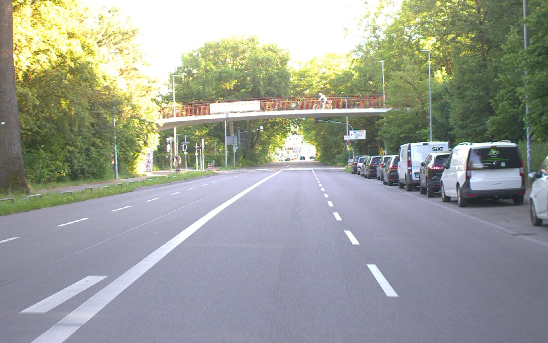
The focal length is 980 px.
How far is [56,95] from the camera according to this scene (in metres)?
47.7

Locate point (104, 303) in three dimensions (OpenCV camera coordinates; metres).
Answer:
(-1.69, 1.36, 9.86)

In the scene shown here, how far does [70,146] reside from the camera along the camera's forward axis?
53056 millimetres

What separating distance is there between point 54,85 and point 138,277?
121ft

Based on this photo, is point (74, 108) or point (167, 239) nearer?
point (167, 239)

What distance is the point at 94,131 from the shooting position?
55.8m

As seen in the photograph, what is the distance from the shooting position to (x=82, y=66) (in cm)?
4814

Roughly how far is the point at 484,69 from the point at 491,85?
1041 mm

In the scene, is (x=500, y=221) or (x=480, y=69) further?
(x=480, y=69)

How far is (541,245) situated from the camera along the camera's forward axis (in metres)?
16.3

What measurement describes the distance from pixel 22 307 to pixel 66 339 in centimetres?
171

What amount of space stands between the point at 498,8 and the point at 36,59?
76.8ft

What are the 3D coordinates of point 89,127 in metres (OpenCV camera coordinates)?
(-10.39, -2.26, 55.73)

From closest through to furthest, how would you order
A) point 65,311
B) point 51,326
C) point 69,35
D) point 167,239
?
point 51,326 → point 65,311 → point 167,239 → point 69,35

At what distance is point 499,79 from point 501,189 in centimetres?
2315

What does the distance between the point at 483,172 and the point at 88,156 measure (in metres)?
31.8

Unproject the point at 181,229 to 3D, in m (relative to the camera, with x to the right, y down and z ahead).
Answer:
(-1.78, 1.19, 19.10)

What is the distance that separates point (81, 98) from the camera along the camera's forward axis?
1920 inches

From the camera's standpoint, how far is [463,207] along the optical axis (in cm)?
2706

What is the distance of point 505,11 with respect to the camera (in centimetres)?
5078

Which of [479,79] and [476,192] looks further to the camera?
[479,79]

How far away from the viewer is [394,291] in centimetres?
1093

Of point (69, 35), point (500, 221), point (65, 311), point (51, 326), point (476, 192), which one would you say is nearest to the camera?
point (51, 326)
